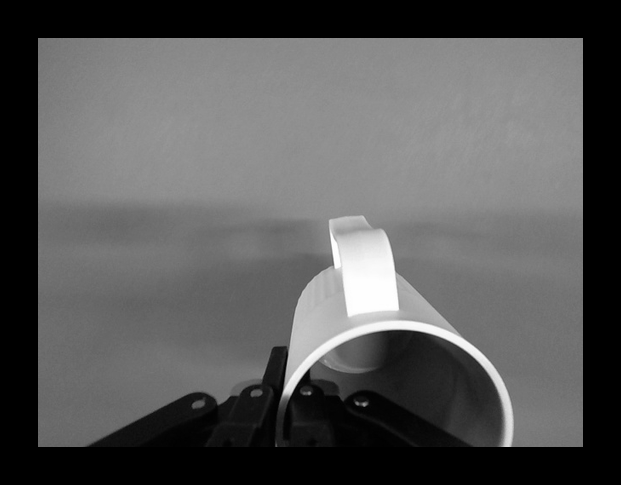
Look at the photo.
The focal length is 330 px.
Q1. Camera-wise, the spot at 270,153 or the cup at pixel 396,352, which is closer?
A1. the cup at pixel 396,352

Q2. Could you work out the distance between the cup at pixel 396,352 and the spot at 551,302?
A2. 152 mm

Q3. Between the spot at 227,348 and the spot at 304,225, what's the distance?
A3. 122 mm

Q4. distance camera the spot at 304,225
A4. 250 mm

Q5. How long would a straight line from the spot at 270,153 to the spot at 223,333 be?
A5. 149 mm

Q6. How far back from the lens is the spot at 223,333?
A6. 271 mm

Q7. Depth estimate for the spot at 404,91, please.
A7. 230 mm

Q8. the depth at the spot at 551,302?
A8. 257 mm

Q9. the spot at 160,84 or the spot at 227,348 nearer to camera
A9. the spot at 160,84

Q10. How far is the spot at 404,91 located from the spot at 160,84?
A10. 174 mm

